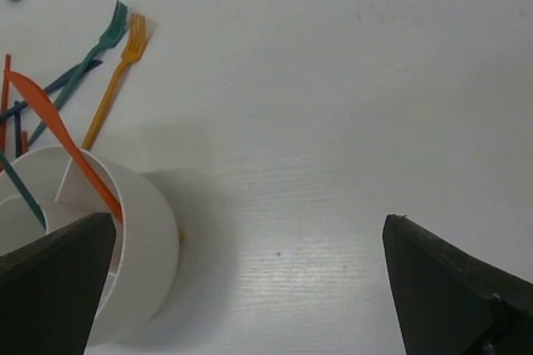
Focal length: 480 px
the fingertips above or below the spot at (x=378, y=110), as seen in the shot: below
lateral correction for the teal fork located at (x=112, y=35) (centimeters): left: 15.3
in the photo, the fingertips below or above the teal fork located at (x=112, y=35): below
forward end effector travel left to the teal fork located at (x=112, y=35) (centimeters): 33.3
